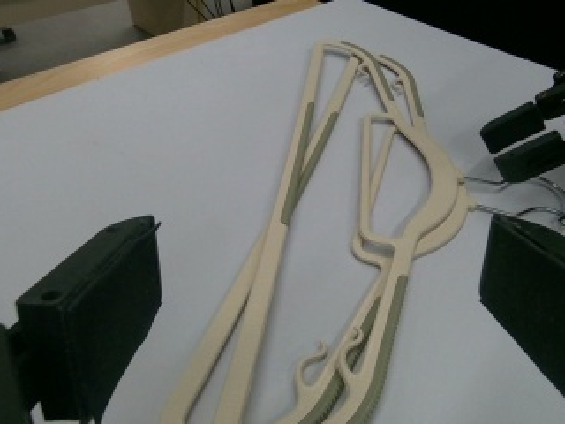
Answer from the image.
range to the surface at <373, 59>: 41.5 cm.
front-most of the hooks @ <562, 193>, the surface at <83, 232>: The surface at <83, 232>.
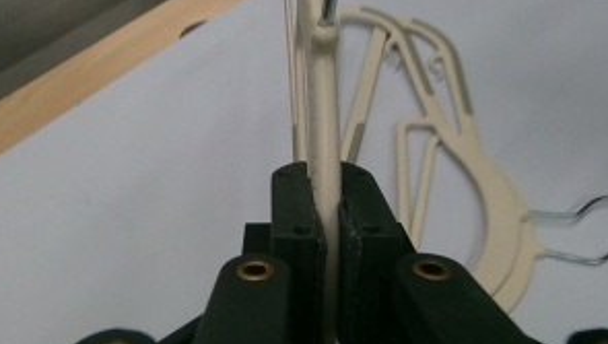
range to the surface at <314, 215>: 8.9 cm.
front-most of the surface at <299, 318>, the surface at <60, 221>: The surface at <299, 318>.
